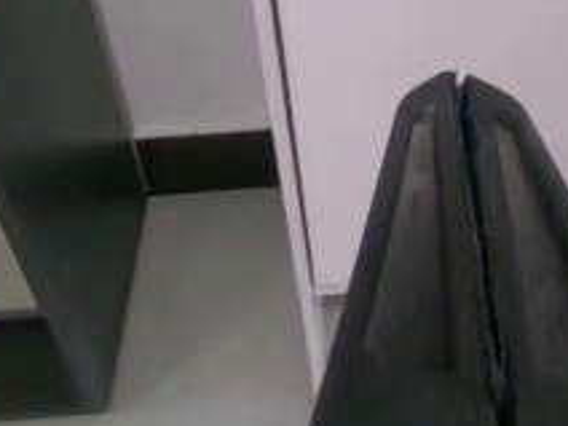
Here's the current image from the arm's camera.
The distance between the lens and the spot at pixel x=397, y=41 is 46.5 cm.
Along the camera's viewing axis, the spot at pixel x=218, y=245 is 83.3 cm out.
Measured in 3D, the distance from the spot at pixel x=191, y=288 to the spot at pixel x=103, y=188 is 12.2 cm.
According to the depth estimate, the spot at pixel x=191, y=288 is 80.4 cm from the camera.
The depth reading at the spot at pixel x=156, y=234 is 84.6 cm.
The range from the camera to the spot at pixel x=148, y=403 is 72.5 cm.
